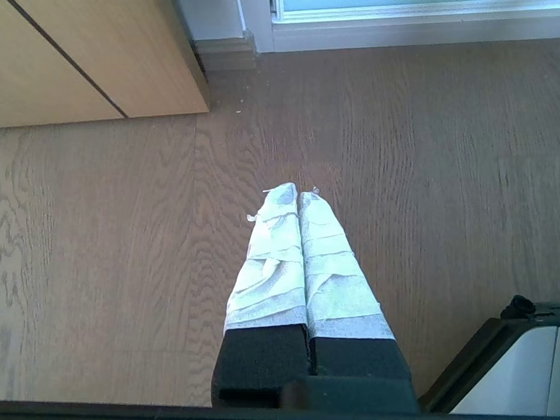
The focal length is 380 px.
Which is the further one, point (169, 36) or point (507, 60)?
point (507, 60)

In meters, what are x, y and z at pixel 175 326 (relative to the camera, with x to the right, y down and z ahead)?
(-0.173, 0.192, 0.613)

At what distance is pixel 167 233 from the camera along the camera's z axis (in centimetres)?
64.5

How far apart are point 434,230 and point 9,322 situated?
737 millimetres

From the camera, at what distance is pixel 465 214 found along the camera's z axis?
25.27 inches

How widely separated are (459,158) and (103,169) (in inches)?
24.63

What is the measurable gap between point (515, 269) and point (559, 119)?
271 millimetres

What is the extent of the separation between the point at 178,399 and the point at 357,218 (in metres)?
0.41

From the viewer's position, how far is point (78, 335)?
0.61 m

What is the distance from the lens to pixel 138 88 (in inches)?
22.91

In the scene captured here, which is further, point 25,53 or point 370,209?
point 370,209

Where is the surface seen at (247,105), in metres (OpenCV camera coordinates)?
(-0.061, -0.191, 0.692)

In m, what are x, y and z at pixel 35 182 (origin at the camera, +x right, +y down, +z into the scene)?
(-0.449, -0.051, 0.668)

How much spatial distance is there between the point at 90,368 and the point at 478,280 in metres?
0.65

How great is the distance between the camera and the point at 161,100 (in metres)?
0.62

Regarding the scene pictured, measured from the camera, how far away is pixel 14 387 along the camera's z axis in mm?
602

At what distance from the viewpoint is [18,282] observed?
0.63 meters

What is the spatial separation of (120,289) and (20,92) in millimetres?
352

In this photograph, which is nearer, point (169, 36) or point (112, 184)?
point (169, 36)

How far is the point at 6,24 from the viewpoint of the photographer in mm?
428

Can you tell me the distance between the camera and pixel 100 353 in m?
0.61
